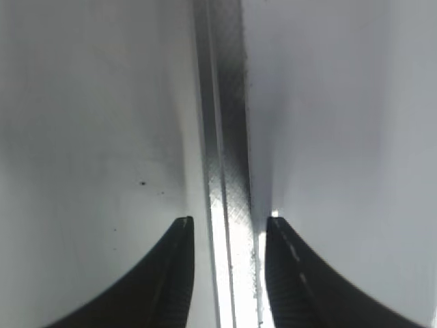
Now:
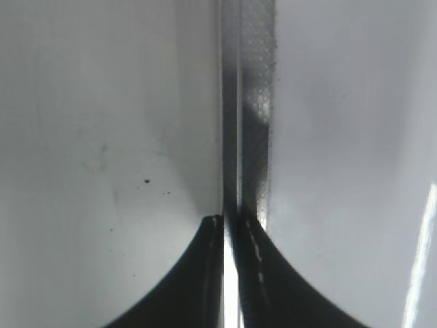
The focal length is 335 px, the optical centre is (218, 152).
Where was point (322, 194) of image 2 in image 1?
[300, 188]
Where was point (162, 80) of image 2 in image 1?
[151, 94]
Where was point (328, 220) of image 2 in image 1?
[308, 212]
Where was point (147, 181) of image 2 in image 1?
[143, 183]
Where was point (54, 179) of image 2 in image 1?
[62, 185]
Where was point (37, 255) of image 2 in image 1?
[49, 255]
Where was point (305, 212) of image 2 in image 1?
[286, 206]
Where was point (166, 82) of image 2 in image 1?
[155, 95]
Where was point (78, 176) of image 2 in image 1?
[82, 182]
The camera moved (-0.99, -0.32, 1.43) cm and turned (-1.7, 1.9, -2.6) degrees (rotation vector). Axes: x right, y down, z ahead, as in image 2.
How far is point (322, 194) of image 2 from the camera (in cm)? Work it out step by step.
Same point in image 1: (300, 188)
Lens distortion: small
Corrected for the turn = (300, 188) rotated by (1.7, -1.9, 2.6) degrees = (287, 181)
Disparity in x = 287 - 322 = -35 px
Pixels from centre = 287 - 218 = 69 px
Depth = (focal length * move right - pixels from centre * move ahead) / disparity = (335 * (-0.99) - 69 * 1.43) / (-35) = (-331.65 - 98.67) / (-35) = -430.32 / (-35) = 12.3 cm
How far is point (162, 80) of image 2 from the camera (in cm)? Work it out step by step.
Same point in image 1: (151, 94)
Lens distortion: small
Corrected for the turn = (151, 94) rotated by (1.7, -1.9, 2.6) degrees = (142, 80)
Disparity in x = 142 - 162 = -20 px
Pixels from centre = 142 - 218 = -76 px
Depth = (focal length * move right - pixels from centre * move ahead) / disparity = (335 * (-0.99) - (-76) * 1.43) / (-20) = (-331.65 - (-108.68)) / (-20) = -222.97 / (-20) = 11.1 cm
